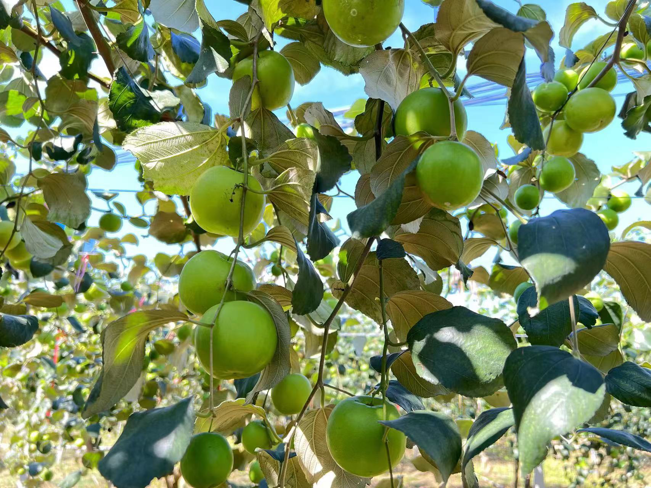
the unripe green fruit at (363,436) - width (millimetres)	52
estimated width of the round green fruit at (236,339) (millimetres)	48
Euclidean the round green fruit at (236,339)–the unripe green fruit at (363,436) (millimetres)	106
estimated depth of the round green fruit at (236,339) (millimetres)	374
